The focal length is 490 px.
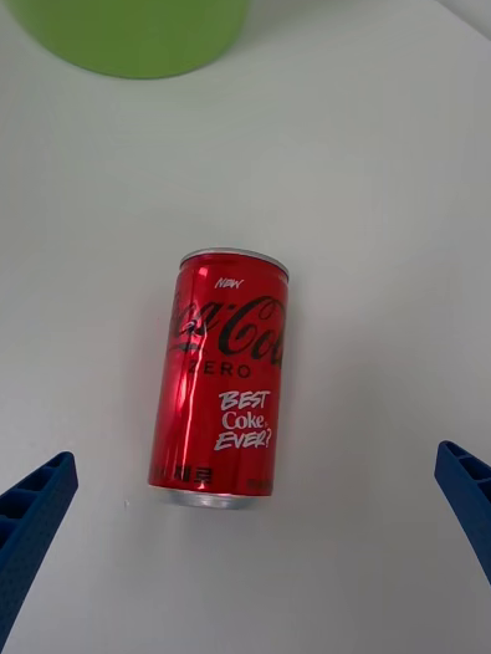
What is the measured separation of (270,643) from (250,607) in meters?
0.02

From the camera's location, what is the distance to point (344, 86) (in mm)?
303

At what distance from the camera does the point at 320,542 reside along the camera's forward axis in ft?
0.75

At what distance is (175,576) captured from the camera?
0.21m

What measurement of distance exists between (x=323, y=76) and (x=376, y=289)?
142 millimetres

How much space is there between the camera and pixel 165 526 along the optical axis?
0.22 meters

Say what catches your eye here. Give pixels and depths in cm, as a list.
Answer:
- can (220,377): 19.2 cm

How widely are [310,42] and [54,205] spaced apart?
0.630ft

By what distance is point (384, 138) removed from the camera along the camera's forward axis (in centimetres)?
29.7

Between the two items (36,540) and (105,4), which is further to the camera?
(105,4)

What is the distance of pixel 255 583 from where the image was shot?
21.9cm

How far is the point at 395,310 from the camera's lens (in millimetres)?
267

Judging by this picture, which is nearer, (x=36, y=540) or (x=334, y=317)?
(x=36, y=540)

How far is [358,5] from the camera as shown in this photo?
1.061 ft

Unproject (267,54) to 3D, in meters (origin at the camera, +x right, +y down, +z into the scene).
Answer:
(0.014, -0.169, 0.299)

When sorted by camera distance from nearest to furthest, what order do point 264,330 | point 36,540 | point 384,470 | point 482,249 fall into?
point 36,540
point 264,330
point 384,470
point 482,249

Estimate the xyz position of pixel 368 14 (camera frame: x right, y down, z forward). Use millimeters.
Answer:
(83, -211, 323)

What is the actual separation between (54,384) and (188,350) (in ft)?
0.24
